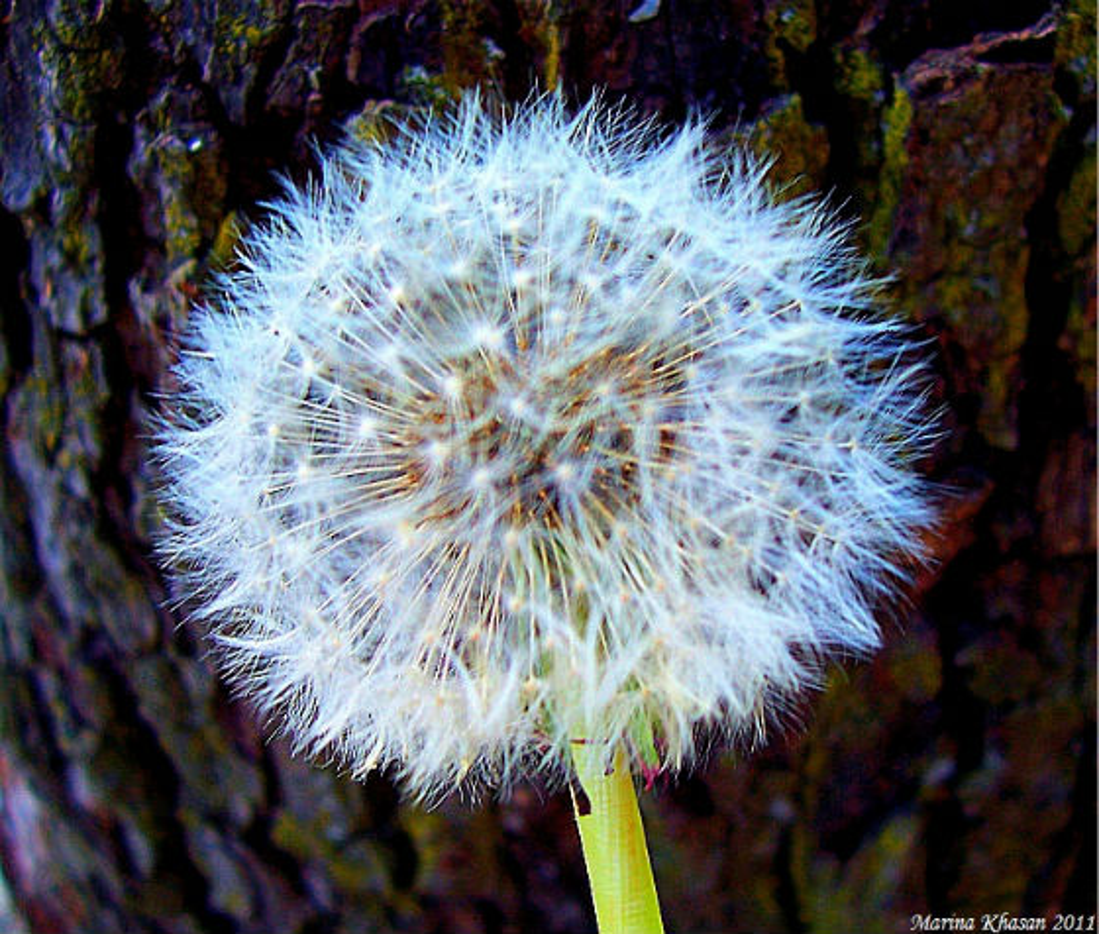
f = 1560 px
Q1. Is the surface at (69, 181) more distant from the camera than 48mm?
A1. yes

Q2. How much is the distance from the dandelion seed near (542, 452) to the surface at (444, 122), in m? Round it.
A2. ~0.03m

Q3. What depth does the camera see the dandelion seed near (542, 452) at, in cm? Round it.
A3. ~9cm

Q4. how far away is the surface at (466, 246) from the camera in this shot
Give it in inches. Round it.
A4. ~4in

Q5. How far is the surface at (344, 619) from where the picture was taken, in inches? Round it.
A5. ~4in

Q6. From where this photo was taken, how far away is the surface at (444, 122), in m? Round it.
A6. ~0.11m

